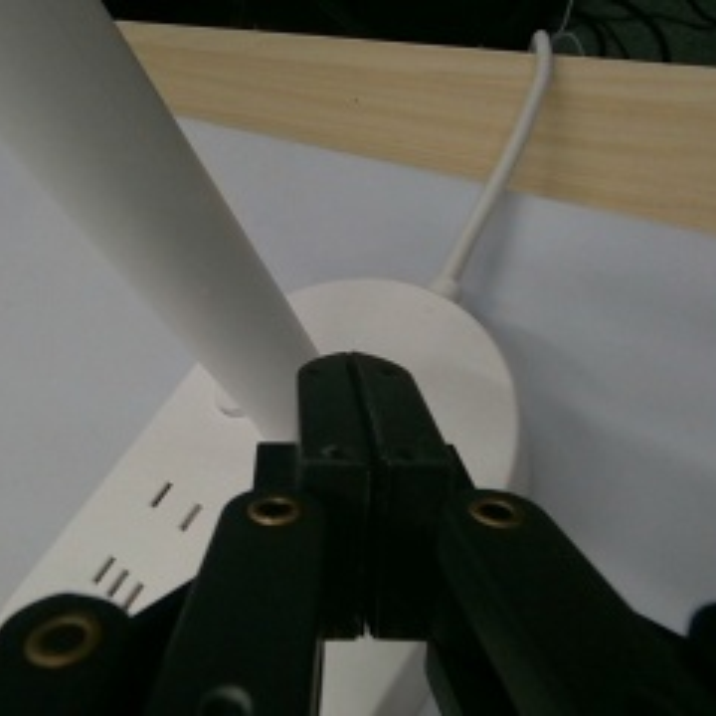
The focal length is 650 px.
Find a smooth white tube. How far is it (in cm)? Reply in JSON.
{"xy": [31, 55], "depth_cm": 7.7}
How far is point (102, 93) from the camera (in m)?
0.084
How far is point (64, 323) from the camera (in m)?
0.284
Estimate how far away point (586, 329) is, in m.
0.189
